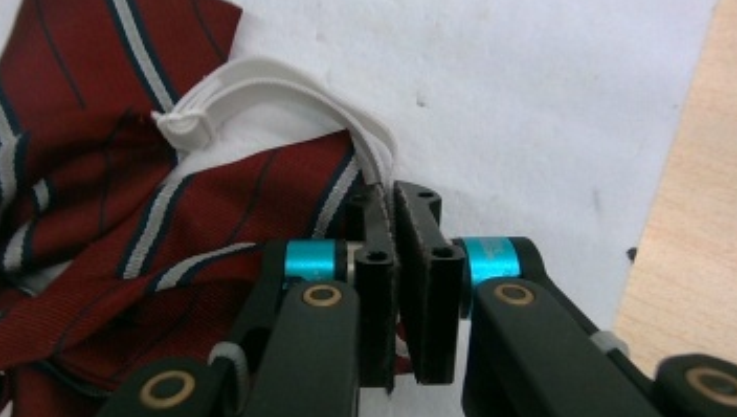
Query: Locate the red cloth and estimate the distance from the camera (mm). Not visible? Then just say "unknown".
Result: (109,229), 107 mm
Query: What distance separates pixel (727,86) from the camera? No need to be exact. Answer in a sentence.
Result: The distance from the camera to pixel (727,86) is 131 mm.
